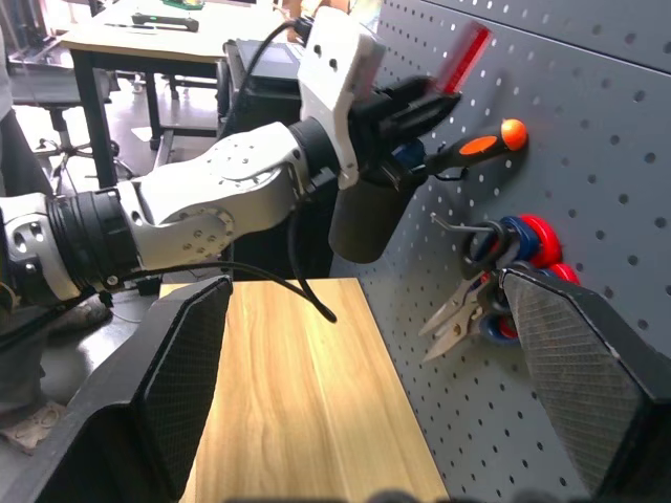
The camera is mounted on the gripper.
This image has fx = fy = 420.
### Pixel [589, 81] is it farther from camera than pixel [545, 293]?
yes

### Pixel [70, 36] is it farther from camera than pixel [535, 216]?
yes

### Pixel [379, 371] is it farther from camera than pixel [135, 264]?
yes

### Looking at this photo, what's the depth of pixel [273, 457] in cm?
39.8

